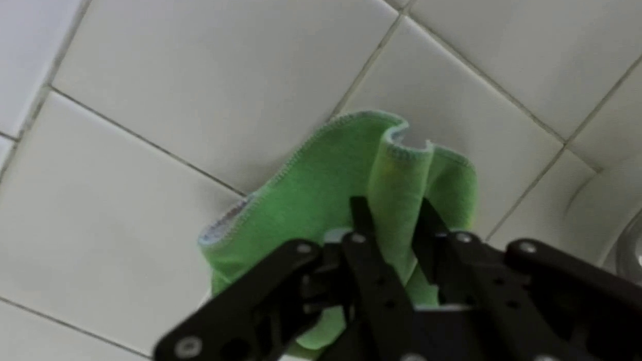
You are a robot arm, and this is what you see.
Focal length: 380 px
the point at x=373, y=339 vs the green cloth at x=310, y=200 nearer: point at x=373, y=339
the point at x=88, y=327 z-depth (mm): 204
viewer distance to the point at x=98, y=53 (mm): 160
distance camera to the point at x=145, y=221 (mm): 187
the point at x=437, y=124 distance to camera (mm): 185
